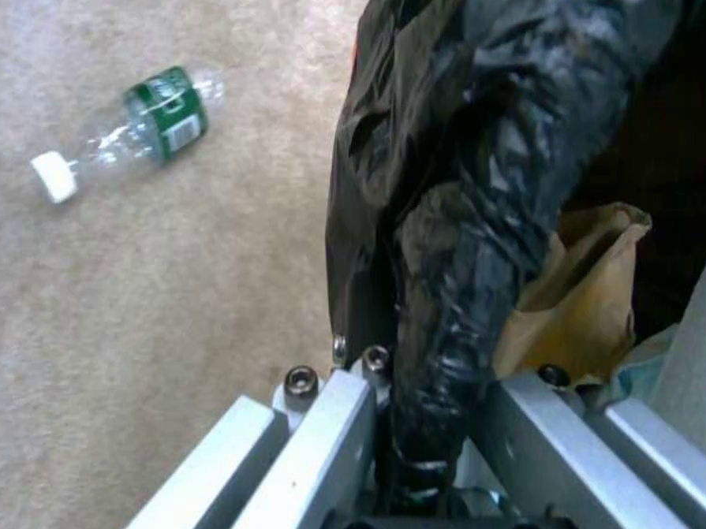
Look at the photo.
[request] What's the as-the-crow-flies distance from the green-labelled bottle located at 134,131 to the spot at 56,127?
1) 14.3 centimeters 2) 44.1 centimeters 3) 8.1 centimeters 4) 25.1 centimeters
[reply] 3
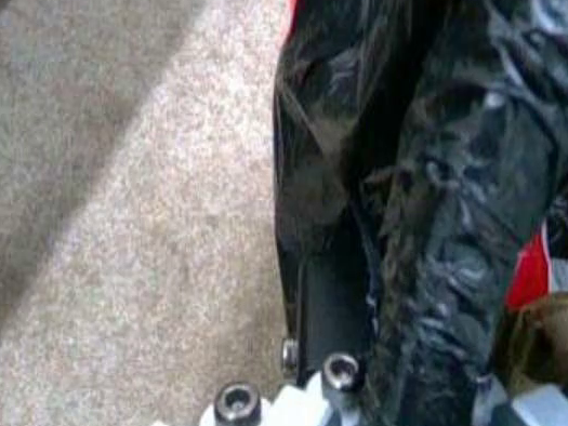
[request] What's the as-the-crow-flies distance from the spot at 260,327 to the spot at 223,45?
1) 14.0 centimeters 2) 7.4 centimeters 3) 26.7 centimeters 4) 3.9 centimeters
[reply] 3
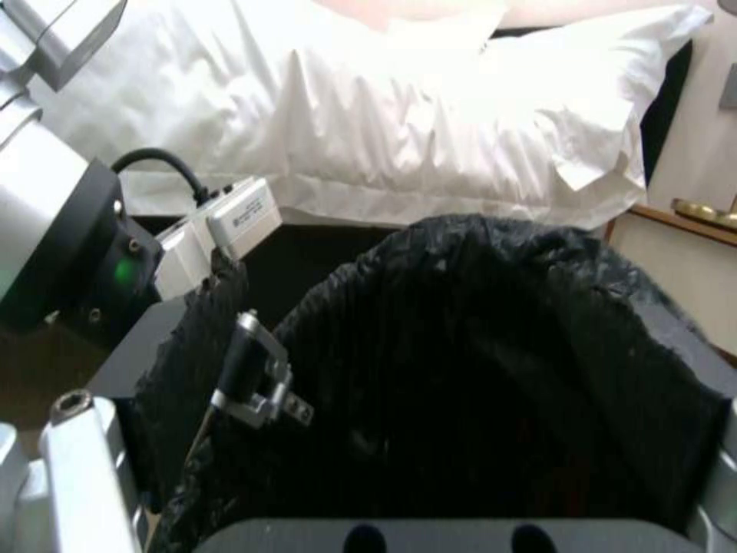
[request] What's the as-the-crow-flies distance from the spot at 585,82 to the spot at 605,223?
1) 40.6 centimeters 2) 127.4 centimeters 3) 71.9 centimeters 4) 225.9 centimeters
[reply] 1
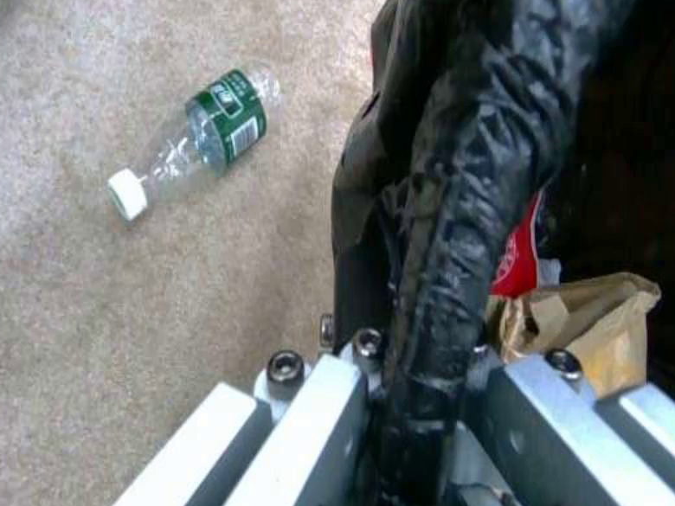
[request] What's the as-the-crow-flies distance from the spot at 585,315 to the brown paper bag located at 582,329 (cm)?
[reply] 0.7 centimeters
